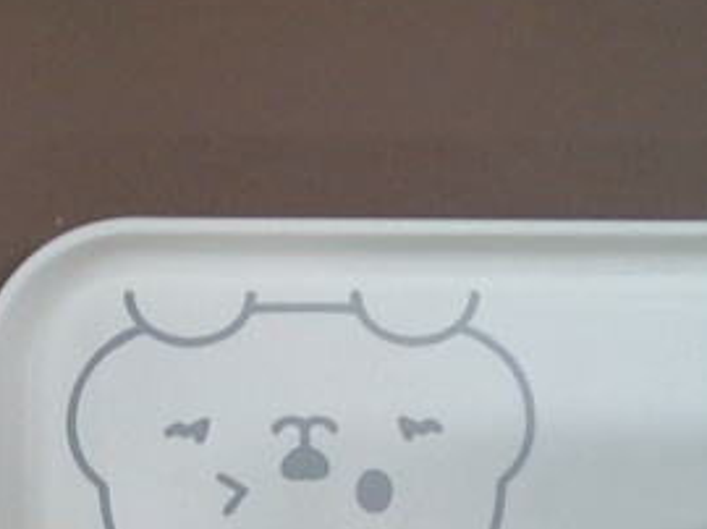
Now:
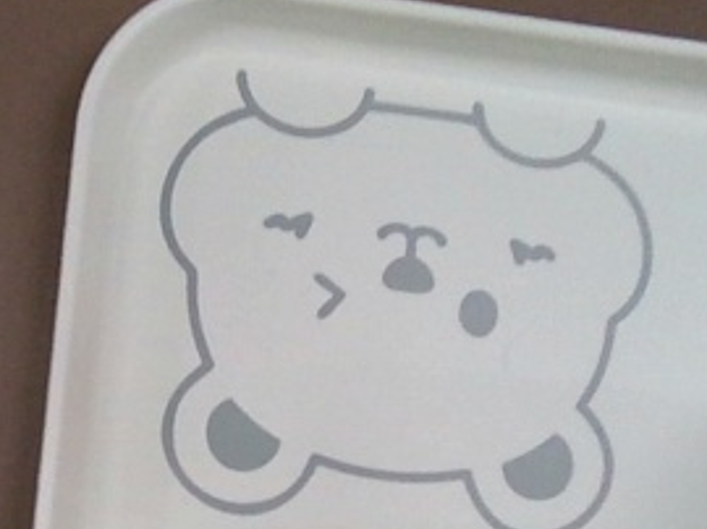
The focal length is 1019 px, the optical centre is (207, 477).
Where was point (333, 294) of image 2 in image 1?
[236, 491]
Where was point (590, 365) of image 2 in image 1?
[485, 525]
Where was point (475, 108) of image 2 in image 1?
[353, 297]
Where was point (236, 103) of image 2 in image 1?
[127, 323]
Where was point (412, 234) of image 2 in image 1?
[305, 425]
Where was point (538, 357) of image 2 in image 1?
[434, 524]
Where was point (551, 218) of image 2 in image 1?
[434, 392]
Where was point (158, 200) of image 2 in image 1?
[64, 424]
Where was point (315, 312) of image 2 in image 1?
[221, 510]
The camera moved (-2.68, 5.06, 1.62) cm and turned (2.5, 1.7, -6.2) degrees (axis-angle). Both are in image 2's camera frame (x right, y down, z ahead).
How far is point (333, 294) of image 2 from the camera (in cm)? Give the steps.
Match in image 1: (236, 491)
Lens distortion: small
Corrected for the turn = (236, 491) rotated by (-2.5, -1.7, 6.2) degrees = (202, 537)
Shift in y = 537 - 294 = 243 px
Pixels from centre = 537 - 477 = 60 px
Depth = (focal length · move down - pixels from centre · move ahead) / shift = (1019 · 5.06 - 60 · 1.62) / 243 = (5156.14 - 97.2) / 243 = 5058.94 / 243 = 20.8 cm
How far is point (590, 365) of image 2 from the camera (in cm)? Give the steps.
Match in image 1: (485, 525)
Lens distortion: small
Corrected for the turn = (485, 525) rotated by (-2.5, -1.7, 6.2) degrees = (445, 597)
Shift in y = 597 - 365 = 232 px
Pixels from centre = 597 - 477 = 120 px
Depth = (focal length · move down - pixels from centre · move ahead) / shift = (1019 · 5.06 - 120 · 1.62) / 232 = (5156.14 - 194.4) / 232 = 4961.74 / 232 = 21.4 cm
